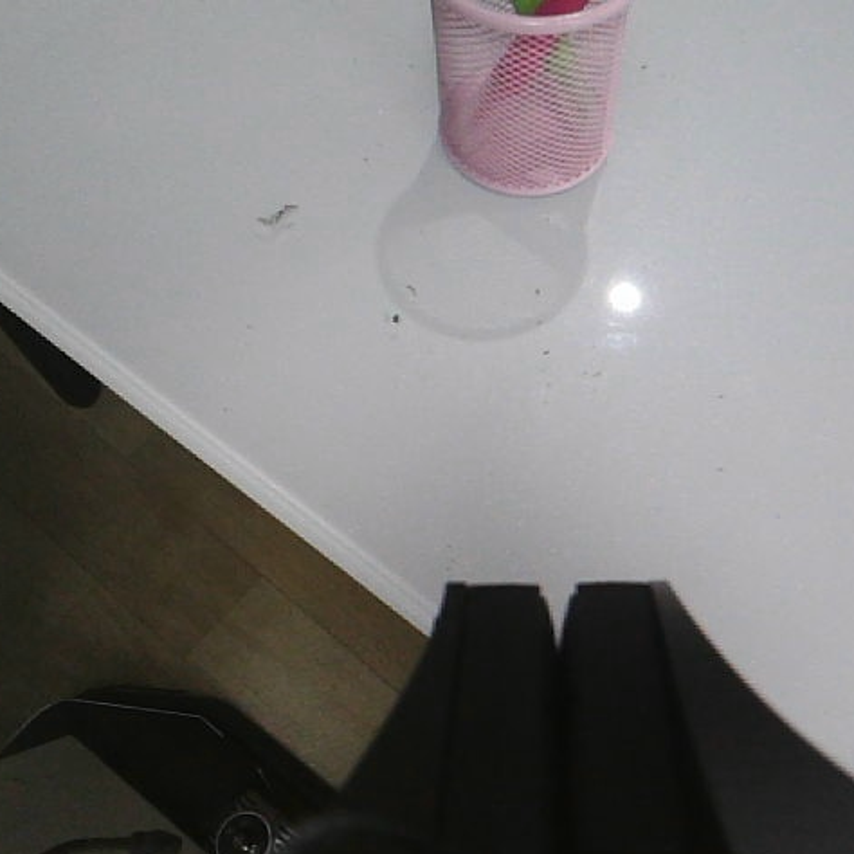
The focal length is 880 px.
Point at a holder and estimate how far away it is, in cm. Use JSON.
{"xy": [526, 98], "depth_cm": 35.2}
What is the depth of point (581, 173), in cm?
40.4
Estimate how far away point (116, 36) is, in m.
0.435
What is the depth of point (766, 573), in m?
0.336
